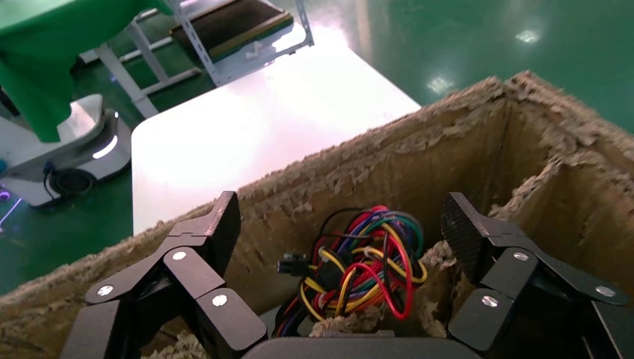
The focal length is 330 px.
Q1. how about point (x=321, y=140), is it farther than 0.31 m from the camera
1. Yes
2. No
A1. 1

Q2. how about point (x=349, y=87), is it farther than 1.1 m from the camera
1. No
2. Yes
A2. 1

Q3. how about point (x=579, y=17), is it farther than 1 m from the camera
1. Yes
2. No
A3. 1

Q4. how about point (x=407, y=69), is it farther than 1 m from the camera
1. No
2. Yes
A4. 2

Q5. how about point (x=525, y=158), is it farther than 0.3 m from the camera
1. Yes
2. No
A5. 2

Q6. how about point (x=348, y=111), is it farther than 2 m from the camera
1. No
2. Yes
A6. 1

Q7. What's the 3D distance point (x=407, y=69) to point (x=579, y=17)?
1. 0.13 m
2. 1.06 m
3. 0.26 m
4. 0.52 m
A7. 2

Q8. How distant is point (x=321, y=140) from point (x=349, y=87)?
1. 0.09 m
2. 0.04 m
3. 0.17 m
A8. 3

